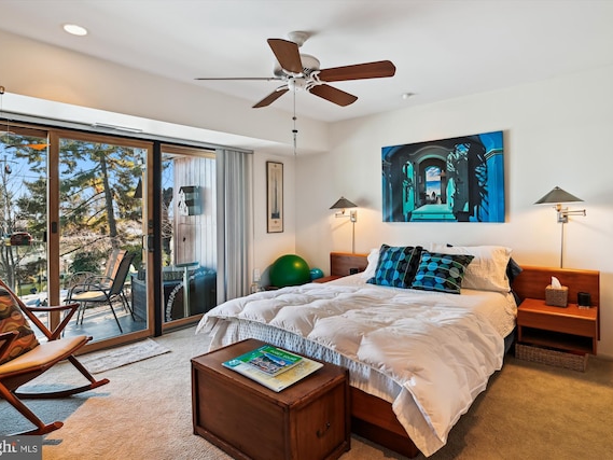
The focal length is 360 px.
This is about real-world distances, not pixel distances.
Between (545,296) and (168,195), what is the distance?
156 inches

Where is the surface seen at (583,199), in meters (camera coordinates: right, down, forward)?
(2.49, -0.27, 3.21)

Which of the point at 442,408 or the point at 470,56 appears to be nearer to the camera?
the point at 442,408

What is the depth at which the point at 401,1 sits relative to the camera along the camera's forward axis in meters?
2.17

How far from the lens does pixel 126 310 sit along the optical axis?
3.90 meters

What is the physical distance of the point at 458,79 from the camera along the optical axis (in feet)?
11.1

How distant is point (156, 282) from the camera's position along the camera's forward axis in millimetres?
4033

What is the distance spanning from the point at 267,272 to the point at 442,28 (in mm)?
3539

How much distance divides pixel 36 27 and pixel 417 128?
355cm

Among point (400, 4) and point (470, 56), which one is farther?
point (470, 56)

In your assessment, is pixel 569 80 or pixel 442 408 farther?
pixel 569 80

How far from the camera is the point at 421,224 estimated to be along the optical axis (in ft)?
13.8

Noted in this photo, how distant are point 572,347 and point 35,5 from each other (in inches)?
179

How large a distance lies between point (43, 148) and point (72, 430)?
2.32 m

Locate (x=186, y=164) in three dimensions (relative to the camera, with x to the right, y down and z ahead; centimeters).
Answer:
(-143, -79, 436)

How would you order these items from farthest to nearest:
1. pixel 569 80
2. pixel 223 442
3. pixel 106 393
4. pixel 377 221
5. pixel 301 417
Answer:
pixel 377 221 > pixel 569 80 > pixel 106 393 > pixel 223 442 > pixel 301 417

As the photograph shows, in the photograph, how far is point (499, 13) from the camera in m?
2.28

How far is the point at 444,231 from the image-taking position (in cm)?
403

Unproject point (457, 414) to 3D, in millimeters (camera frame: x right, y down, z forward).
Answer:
(768, 936, 1825)

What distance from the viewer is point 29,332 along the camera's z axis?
2.60 m

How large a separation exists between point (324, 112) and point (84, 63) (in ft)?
8.34

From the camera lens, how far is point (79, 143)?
11.5 ft

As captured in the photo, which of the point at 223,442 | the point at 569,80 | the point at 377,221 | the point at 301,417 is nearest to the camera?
the point at 301,417
